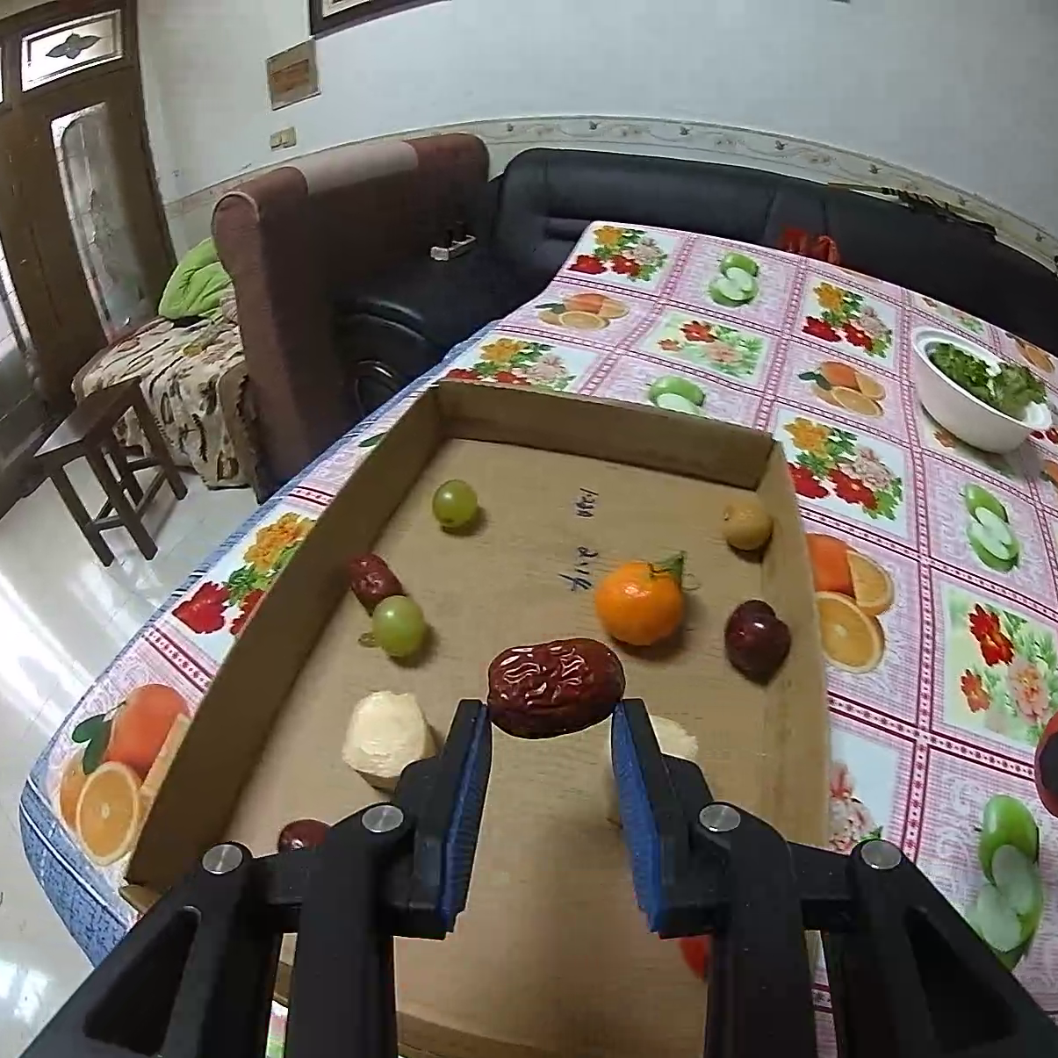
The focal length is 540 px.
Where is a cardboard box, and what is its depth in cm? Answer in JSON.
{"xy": [554, 989], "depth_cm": 13.3}
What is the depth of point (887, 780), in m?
0.18
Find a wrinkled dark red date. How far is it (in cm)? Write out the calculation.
Location: (554, 687)
Edges: (487, 698), (623, 678)
Apparent size = √((623 − 487)² + (698 − 678)²) = 137 px
True size ≈ 3.1 cm
Depth = focal length × true size / apparent size = 540 × 3.1 / 137 = 12.2 cm
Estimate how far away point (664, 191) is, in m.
1.20
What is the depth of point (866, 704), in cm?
20.5
